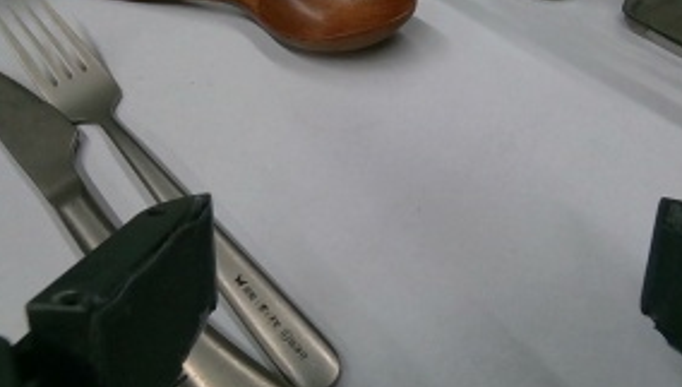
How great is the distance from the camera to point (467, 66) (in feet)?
0.610

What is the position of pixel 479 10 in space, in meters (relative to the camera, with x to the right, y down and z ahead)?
(0.056, -0.073, 0.204)

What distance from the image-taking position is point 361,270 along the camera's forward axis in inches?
5.56

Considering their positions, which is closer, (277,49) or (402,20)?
(402,20)

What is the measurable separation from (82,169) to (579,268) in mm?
156

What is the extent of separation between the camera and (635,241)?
0.135m

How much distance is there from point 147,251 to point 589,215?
12.0cm

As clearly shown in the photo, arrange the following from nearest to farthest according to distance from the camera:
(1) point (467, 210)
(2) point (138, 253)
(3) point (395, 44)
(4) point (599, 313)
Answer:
1. (2) point (138, 253)
2. (4) point (599, 313)
3. (1) point (467, 210)
4. (3) point (395, 44)

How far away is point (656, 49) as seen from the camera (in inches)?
7.03

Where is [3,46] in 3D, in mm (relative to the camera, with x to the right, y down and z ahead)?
(-143, -63, 229)

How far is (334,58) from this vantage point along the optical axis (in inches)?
7.77

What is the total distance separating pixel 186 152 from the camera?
17.7 centimetres

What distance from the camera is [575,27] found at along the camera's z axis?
0.627 ft

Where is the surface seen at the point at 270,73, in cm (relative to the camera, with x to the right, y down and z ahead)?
(-2.6, -4.5, 19.7)

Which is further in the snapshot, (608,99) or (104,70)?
(104,70)

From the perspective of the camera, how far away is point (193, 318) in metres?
0.077

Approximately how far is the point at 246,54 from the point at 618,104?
0.449ft

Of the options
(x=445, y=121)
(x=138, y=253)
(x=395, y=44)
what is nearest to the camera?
(x=138, y=253)

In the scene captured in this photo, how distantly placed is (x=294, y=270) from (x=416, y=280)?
0.109 ft

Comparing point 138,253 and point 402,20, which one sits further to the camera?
point 402,20

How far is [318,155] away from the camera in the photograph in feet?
0.553

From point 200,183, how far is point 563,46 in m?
0.137

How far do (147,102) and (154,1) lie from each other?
6.8 cm
